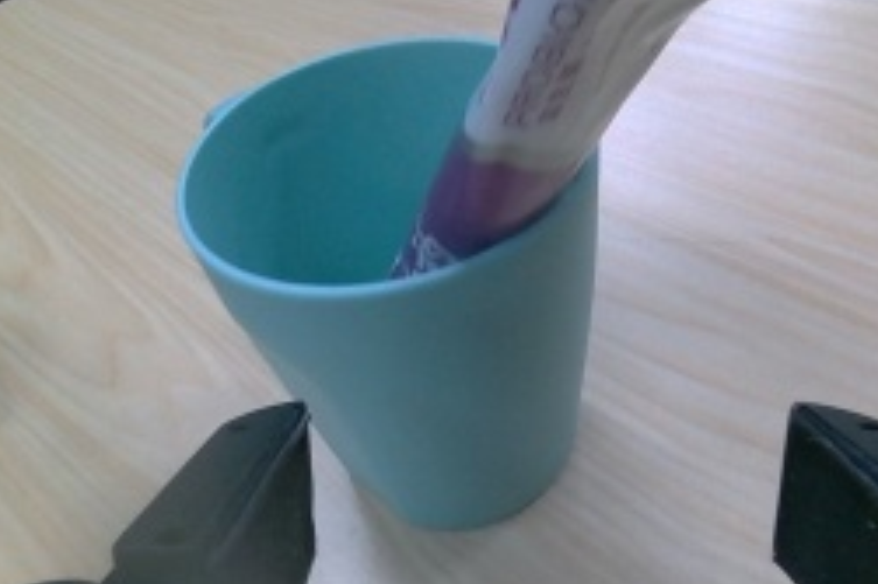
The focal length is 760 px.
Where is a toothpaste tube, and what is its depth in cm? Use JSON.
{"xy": [585, 40], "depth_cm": 10.4}
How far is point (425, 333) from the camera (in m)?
0.138
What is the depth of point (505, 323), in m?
0.143
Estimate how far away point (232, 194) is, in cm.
17.4
